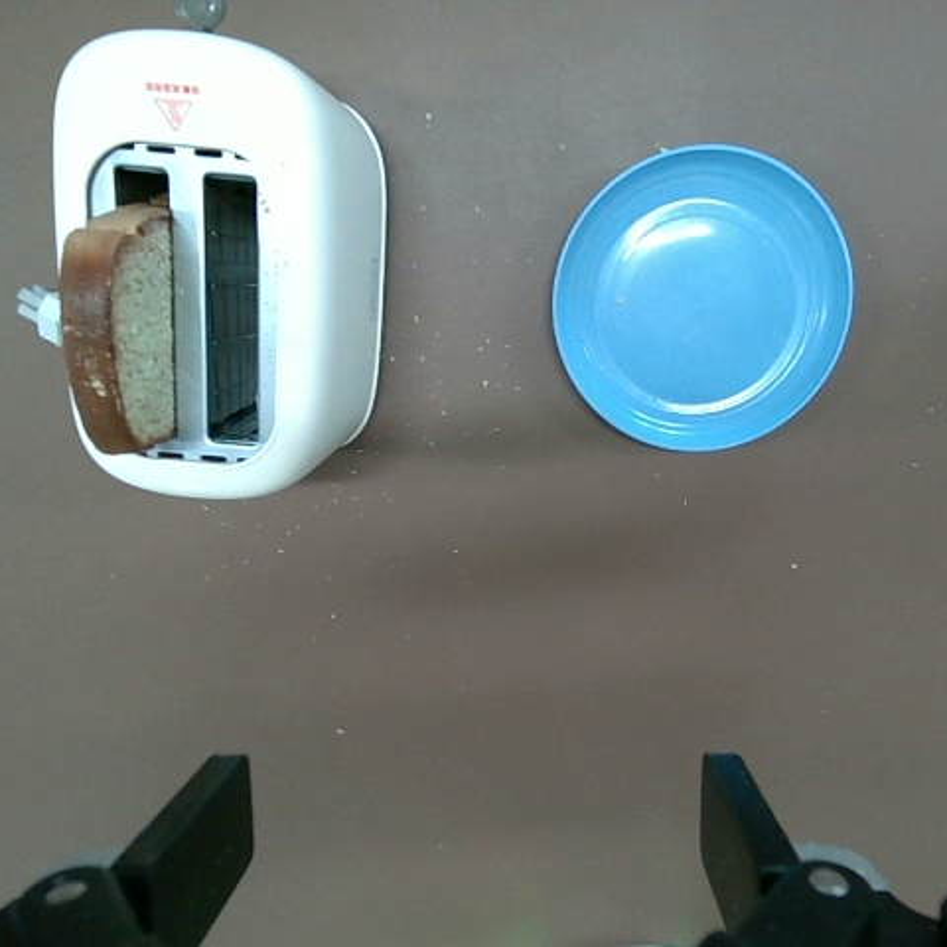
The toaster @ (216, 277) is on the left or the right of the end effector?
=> left
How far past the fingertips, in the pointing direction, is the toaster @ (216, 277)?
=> around 0.232m
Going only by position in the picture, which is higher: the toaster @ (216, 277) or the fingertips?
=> the toaster @ (216, 277)
